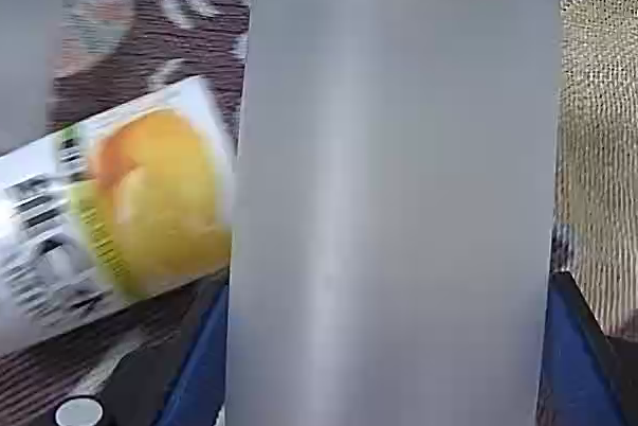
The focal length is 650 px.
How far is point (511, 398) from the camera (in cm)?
10.2
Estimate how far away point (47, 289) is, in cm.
16.9
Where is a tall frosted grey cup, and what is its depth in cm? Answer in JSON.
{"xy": [393, 227], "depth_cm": 10.2}
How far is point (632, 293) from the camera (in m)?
0.212
